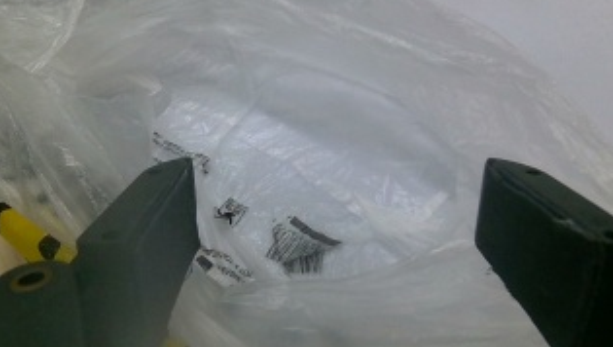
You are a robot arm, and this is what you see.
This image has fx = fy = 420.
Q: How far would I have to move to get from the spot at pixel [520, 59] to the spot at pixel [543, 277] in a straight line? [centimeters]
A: Approximately 26 cm.
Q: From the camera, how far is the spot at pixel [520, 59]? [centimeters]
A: Approximately 29 cm.
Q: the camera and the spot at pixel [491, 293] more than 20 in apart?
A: No.
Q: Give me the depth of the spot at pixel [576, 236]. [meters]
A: Approximately 0.07 m.
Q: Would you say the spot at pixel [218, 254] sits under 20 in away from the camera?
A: Yes.
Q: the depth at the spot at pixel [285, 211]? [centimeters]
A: Approximately 21 cm.
